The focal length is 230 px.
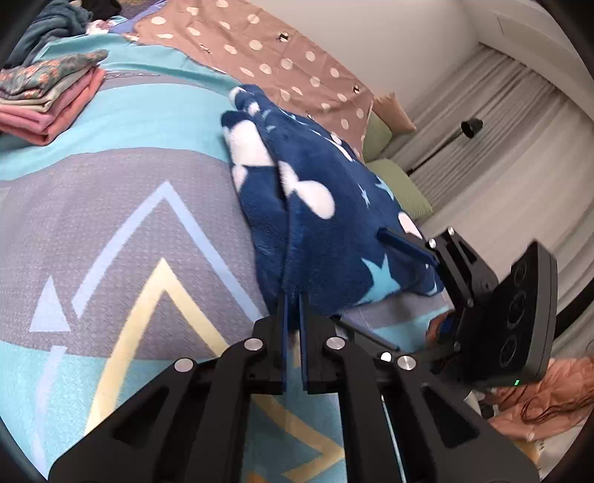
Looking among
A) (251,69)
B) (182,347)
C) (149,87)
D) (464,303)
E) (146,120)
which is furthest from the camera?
(251,69)

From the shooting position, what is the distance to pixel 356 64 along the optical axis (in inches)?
44.84

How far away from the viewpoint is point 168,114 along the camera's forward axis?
8.01 inches

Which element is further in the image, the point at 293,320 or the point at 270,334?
the point at 293,320

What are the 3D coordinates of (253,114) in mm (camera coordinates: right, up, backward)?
(-40, 123, -193)

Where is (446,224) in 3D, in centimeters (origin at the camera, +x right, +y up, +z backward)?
(99.0, 11.3, -125.7)

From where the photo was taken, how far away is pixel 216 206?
149 millimetres

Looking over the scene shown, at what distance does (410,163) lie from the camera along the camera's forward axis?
59.56 inches

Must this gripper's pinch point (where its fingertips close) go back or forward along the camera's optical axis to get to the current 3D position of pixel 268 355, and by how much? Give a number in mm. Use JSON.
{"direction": "back", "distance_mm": 54}

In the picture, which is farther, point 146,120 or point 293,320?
point 146,120

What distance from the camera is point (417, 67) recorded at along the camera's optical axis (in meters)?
1.20

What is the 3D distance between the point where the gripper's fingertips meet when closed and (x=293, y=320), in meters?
0.01

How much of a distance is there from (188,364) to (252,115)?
0.21 metres

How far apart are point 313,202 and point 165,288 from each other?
10.0 centimetres

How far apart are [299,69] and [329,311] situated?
1.26 meters

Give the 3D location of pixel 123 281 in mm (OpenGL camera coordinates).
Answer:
(-84, -19, -88)

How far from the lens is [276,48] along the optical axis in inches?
33.37

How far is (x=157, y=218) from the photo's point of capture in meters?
0.12

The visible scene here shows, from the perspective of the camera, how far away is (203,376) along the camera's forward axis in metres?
0.07

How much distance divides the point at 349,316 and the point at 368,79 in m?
1.68

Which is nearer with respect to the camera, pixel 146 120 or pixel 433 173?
pixel 146 120

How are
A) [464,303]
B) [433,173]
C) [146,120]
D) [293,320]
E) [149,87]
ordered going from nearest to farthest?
[293,320] < [464,303] < [146,120] < [149,87] < [433,173]

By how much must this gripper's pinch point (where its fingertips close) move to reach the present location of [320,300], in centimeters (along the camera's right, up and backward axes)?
(1.6, -0.1, -0.5)

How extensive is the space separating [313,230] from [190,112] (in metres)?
0.23

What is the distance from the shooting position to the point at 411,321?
22.0cm

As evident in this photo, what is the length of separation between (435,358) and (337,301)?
88mm

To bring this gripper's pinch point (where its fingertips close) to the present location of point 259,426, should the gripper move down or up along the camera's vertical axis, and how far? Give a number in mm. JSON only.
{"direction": "down", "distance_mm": 48}
